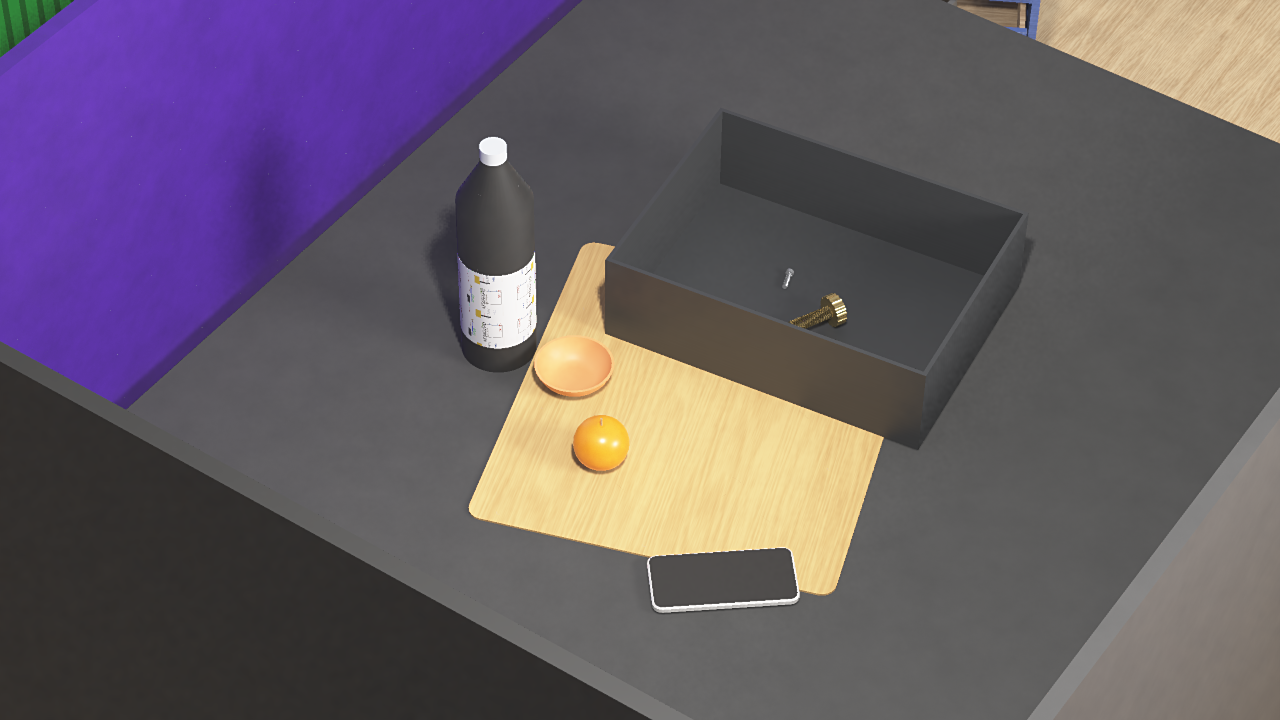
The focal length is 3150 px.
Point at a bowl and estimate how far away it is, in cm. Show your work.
Location: (574, 365)
Edges: (551, 341), (598, 388)
Size in pixels = sqrt((598 - 551)^2 + (388 - 341)^2) = 66 px
True size: about 8.0 cm
Distance = focal length * true size / size in pixels = 3150 * 8.0 / 66 = 381.8 cm
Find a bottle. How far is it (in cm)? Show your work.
Location: (496, 263)
Edges: (457, 256), (534, 253)
Size in pixels = sqrt((534 - 457)^2 + (256 - 253)^2) = 77 px
True size: about 8.6 cm
Distance = focal length * true size / size in pixels = 3150 * 8.6 / 77 = 351.8 cm
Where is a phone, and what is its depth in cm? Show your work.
Location: (722, 580)
Edges: (649, 584), (796, 575)
Size in pixels = sqrt((796 - 649)^2 + (584 - 575)^2) = 147 px
True size: about 16.0 cm
Distance = focal length * true size / size in pixels = 3150 * 16.0 / 147 = 342.9 cm
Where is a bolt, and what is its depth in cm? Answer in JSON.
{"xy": [825, 313], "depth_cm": 367.6}
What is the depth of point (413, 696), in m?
2.88
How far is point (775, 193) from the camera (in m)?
3.83
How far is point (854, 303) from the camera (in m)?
3.72
